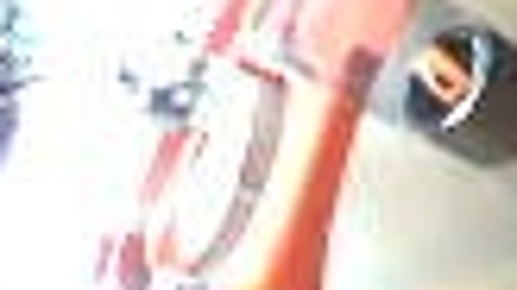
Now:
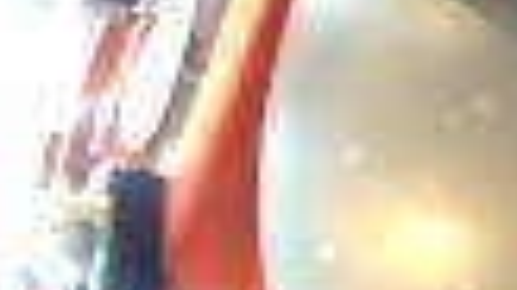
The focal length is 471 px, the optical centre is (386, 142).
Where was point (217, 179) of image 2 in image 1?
out of view
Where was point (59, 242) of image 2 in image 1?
out of view
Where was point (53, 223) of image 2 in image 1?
out of view
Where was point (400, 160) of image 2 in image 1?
out of view
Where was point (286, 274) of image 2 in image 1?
out of view
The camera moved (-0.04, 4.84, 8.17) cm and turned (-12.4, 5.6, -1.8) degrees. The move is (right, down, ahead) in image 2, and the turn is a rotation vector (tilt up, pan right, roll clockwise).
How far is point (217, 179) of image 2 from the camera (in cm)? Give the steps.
In image 1: out of view, so can't triangulate
Estimated depth ≈ 98.0 cm
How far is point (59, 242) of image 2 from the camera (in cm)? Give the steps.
In image 1: out of view, so can't triangulate
Estimated depth ≈ 106.5 cm
